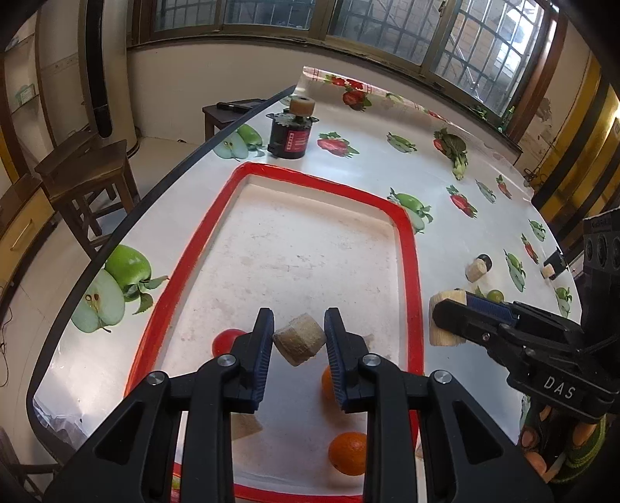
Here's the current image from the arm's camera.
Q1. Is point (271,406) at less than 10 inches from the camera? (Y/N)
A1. Y

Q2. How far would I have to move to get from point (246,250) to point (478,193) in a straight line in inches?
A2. 21.3 inches

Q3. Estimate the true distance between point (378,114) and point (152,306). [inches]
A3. 24.5 inches

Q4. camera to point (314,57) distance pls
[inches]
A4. 37.8 inches

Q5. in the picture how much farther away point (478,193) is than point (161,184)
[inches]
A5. 7.6 inches

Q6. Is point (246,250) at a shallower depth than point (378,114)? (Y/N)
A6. Y

